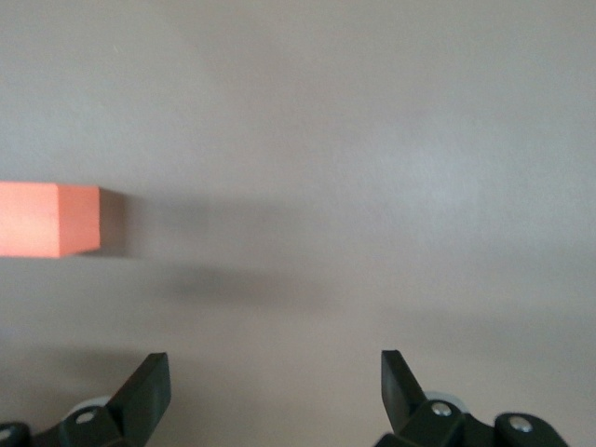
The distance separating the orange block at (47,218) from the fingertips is 9.9 in.
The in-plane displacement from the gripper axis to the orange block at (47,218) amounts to 7.9 in to the left and 1.9 in up.
